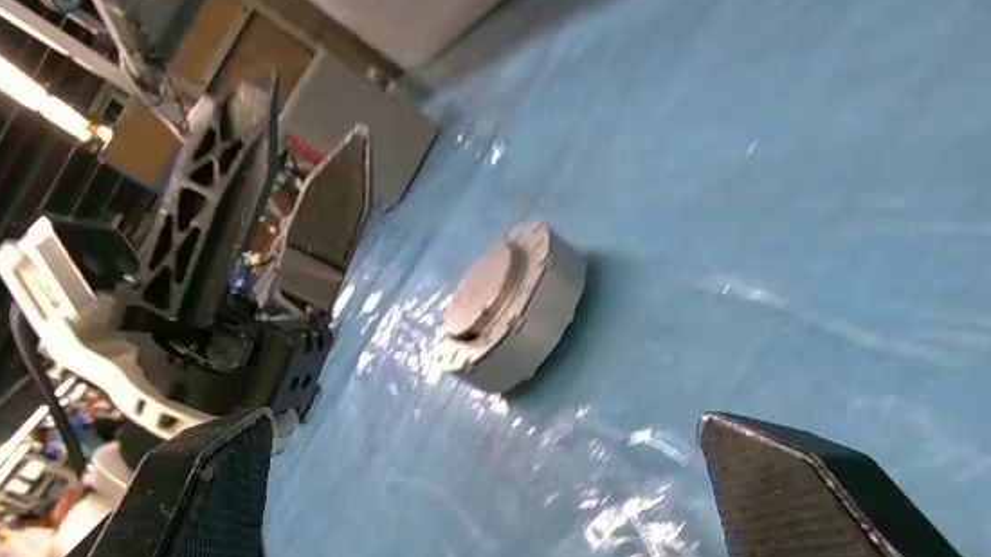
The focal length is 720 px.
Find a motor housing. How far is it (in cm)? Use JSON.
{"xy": [518, 314], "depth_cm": 34.7}
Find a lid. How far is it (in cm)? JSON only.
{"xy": [492, 273], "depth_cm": 37.8}
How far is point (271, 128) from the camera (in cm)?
18.8
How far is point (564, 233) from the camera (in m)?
0.429
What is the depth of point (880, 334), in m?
0.211
